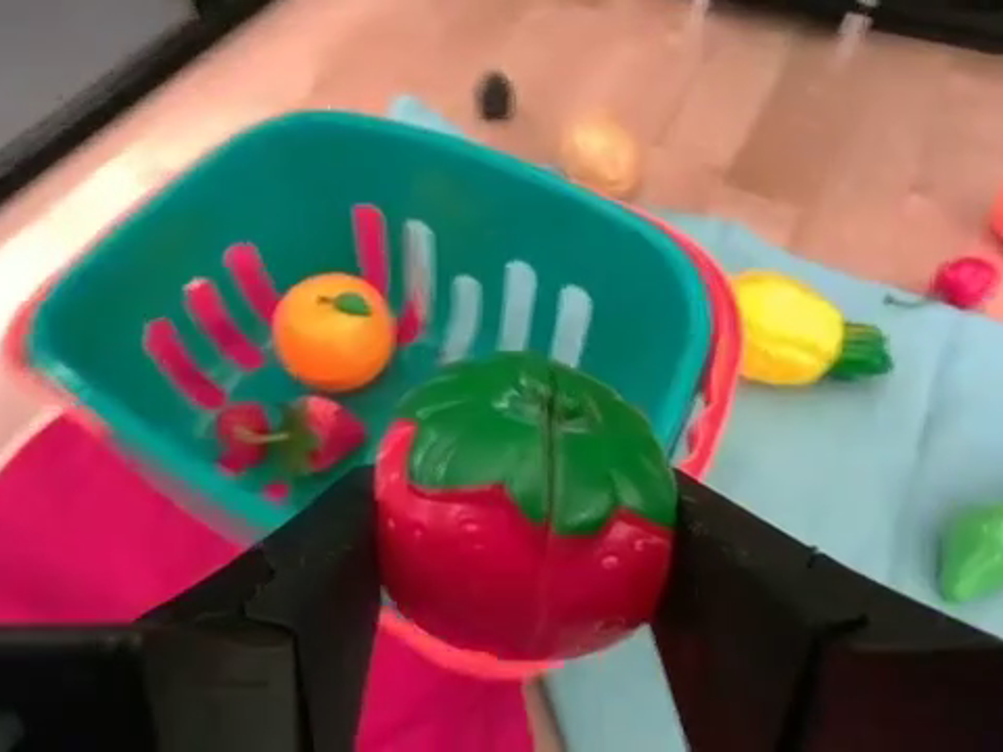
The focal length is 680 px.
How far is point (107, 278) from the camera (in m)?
0.263
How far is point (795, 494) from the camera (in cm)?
27.9
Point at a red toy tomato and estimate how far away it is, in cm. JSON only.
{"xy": [525, 481], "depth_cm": 8.0}
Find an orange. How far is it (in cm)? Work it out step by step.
Pixel: (331, 316)
Edges: (274, 333), (393, 333)
Apparent size = 393 - 274 = 119 px
True size: about 5.2 cm
Depth = focal length * true size / apparent size = 680 * 5.2 / 119 = 29.7 cm
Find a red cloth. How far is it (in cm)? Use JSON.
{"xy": [70, 550], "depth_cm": 28.4}
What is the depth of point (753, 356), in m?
0.287
